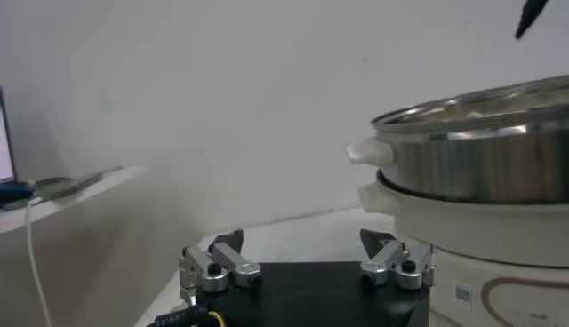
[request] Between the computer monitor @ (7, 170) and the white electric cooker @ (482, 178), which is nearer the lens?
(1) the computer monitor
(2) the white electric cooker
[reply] 2
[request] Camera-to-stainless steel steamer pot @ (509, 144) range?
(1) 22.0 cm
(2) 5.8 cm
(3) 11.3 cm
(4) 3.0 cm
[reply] 1
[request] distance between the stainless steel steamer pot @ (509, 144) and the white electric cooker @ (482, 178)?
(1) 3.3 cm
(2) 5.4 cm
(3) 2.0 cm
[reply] 1
